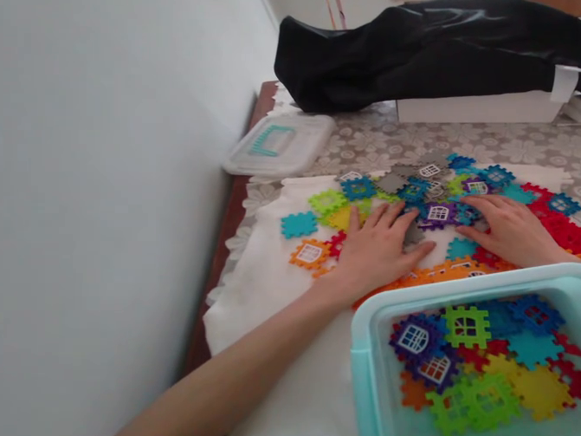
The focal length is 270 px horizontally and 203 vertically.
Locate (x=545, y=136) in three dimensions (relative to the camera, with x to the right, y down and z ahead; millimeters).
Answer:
(499, -221, 406)

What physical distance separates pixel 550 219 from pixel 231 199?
54.5cm

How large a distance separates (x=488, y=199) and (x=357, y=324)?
0.27m

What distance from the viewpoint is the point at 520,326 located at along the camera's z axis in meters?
0.24

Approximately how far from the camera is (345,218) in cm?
43.3

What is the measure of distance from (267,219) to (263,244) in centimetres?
5.5

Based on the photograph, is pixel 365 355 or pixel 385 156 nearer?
pixel 365 355

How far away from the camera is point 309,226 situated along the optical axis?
17.61 inches

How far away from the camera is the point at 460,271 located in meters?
0.32

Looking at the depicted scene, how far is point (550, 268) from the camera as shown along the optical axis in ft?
0.62

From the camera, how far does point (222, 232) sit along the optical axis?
53.7 centimetres

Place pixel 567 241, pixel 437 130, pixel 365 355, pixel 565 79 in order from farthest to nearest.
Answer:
pixel 437 130
pixel 565 79
pixel 567 241
pixel 365 355

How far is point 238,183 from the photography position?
1.991ft

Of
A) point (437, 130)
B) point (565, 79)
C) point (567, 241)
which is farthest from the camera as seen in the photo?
point (437, 130)

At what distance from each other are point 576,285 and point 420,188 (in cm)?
27.5

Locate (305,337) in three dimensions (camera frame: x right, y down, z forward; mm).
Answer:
(18, 166, 321)

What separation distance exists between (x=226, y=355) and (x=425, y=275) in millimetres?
233

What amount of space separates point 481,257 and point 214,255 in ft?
1.33

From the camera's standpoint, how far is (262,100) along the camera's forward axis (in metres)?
0.80

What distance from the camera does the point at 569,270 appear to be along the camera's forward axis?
18.2cm

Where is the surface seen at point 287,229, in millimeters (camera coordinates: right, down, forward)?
(-3, 23, 457)

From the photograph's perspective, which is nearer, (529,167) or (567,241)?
(567,241)

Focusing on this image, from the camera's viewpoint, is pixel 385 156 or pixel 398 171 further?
pixel 385 156
